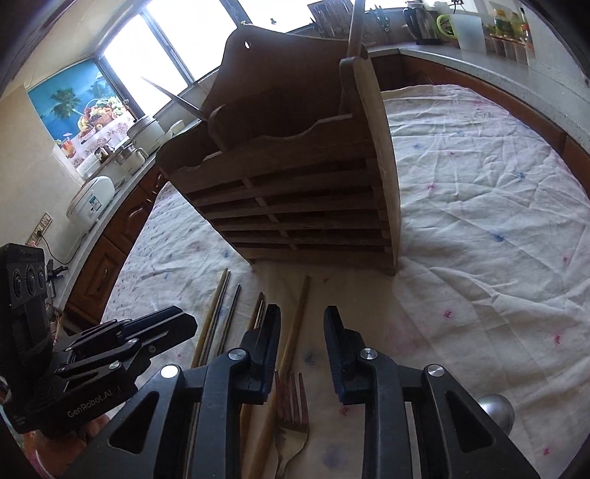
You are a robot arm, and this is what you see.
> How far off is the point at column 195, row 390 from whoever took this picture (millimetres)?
64 mm.
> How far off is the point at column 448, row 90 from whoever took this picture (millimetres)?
270 mm.
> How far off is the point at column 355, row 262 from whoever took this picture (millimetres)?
163 mm.
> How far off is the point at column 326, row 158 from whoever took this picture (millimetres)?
95 mm.
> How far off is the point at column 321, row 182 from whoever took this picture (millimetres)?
109 mm.
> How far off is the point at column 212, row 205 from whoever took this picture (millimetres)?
159 mm.
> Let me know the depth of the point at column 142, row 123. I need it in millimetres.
1204 mm.
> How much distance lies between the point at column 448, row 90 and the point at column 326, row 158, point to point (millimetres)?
410 mm.
